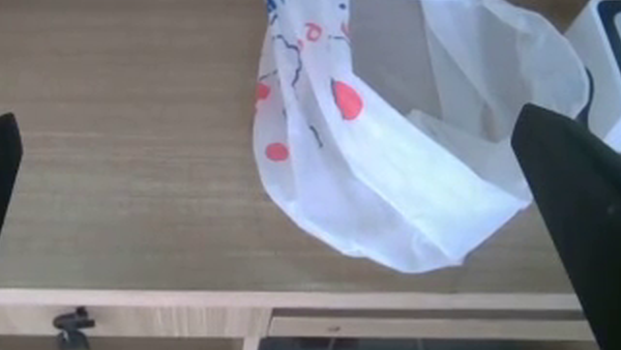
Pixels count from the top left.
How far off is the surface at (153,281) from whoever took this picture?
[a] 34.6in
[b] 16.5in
b
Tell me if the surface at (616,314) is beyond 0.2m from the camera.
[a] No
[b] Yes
a
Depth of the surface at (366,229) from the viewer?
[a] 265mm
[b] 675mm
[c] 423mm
c
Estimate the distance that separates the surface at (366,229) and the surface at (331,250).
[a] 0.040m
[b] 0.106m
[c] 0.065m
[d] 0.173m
a
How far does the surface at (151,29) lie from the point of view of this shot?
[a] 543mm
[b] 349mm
a
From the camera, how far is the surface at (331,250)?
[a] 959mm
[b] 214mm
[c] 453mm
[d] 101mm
c
